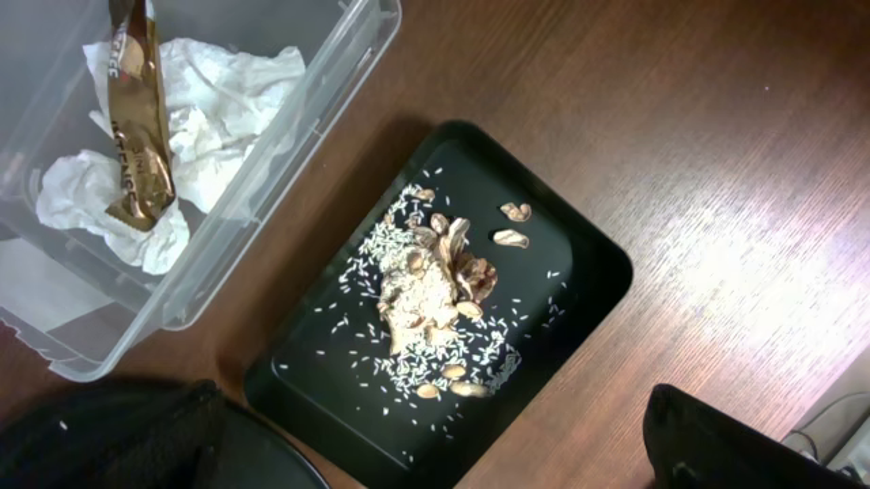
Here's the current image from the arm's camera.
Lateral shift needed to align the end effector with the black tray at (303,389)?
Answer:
Just about 0.111 m to the left.
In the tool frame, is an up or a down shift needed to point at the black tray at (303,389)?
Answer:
Move down.
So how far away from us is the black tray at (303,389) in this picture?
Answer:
Approximately 0.377 m.
